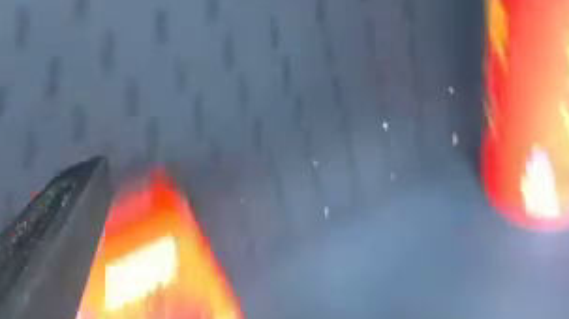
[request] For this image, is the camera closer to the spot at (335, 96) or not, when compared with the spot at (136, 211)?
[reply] no
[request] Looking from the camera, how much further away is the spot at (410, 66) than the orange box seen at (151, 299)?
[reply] about 5.9 centimetres
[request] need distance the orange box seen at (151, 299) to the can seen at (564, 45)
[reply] about 22.2 centimetres
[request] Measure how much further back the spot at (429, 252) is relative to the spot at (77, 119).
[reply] about 8.2 centimetres
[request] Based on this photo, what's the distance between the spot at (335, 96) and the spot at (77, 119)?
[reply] about 13.4 centimetres
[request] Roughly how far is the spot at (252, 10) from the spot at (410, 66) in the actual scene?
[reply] about 10.8 centimetres
